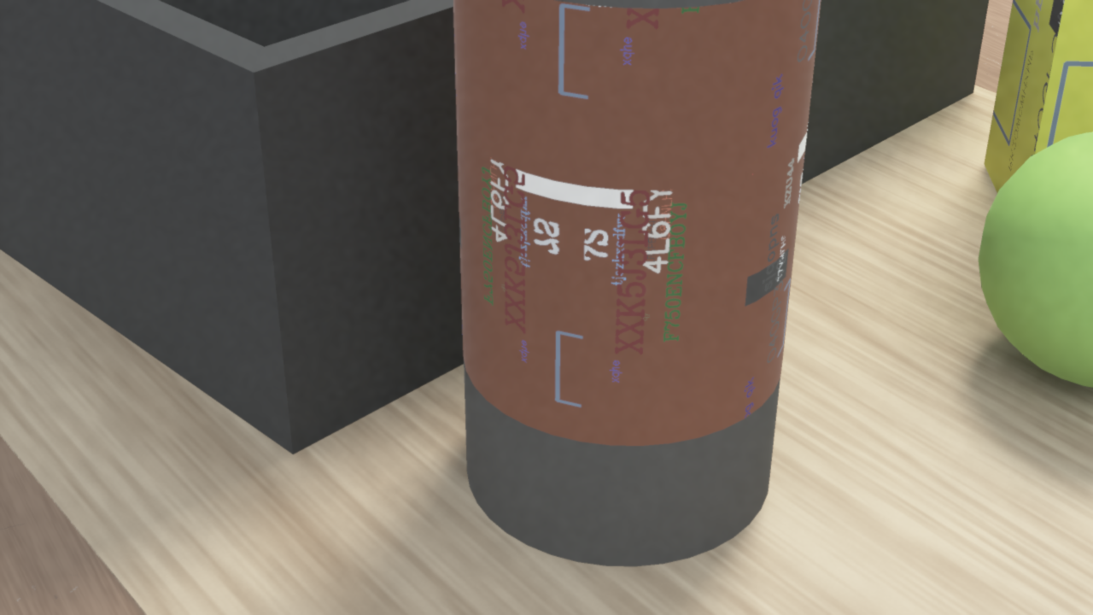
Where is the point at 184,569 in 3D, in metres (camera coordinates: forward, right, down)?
(0.394, -0.096, 0.069)

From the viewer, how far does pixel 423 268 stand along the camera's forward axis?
0.448 m

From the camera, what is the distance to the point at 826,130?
1.929 feet

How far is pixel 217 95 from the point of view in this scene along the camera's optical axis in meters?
0.391

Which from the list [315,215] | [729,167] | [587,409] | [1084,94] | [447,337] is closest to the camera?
[729,167]

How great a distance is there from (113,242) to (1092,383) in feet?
1.004

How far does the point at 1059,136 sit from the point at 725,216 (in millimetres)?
233

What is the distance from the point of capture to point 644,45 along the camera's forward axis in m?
0.320

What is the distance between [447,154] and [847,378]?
0.480ft

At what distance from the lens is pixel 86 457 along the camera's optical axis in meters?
0.435

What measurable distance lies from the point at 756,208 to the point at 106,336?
242 millimetres

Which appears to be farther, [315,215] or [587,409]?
[315,215]

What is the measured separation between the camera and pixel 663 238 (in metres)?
0.345

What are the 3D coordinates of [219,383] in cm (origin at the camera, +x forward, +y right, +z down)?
(45.4, -10.0, 2.3)

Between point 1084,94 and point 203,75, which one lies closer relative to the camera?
point 203,75

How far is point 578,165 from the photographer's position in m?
0.337

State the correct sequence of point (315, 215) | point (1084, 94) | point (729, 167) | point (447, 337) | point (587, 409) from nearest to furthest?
point (729, 167) < point (587, 409) < point (315, 215) < point (447, 337) < point (1084, 94)

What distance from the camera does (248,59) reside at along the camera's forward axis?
38.2cm

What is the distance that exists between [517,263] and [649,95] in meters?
0.058

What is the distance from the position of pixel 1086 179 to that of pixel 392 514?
223 millimetres

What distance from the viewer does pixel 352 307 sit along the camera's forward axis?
0.432m

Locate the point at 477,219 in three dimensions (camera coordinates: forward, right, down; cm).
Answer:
(36.7, -1.7, -2.2)

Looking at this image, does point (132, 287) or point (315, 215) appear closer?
point (315, 215)
